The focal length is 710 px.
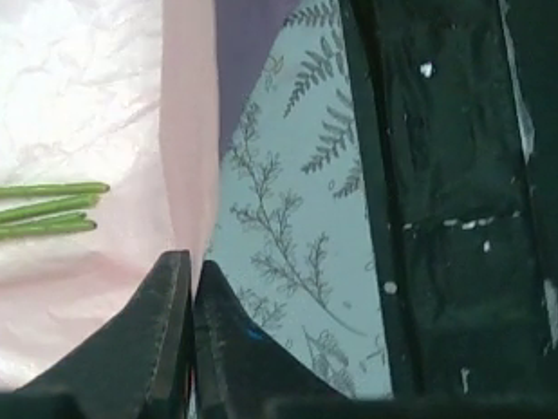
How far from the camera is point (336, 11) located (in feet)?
1.163

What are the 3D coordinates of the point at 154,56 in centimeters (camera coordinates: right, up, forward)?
(-6.3, 7.7, 35.2)

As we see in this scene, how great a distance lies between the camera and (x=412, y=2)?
0.356 m

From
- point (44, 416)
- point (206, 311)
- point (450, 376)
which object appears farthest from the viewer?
point (450, 376)

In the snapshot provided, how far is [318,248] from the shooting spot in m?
0.348

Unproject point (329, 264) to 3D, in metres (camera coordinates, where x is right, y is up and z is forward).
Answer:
(0.024, -0.026, 0.348)

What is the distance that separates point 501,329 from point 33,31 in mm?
274

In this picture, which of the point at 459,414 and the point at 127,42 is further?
the point at 127,42

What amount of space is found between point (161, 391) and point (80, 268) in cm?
28.3

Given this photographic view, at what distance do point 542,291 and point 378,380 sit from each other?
8.7 centimetres

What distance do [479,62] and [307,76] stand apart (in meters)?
0.083

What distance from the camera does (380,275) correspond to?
347 millimetres

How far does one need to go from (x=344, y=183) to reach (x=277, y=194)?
33 mm

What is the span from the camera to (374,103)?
13.92 inches

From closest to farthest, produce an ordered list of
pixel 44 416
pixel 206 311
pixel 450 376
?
pixel 44 416
pixel 206 311
pixel 450 376

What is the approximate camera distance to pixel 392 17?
0.356 meters

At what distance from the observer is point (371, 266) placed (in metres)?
0.347

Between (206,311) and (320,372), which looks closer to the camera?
(206,311)

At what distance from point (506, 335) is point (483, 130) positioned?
3.80 inches

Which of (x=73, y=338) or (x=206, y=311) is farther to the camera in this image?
(x=73, y=338)

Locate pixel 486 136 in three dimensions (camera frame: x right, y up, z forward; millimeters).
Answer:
(98, 35, 350)

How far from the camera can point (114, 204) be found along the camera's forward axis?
13.80 inches

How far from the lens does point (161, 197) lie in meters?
0.350
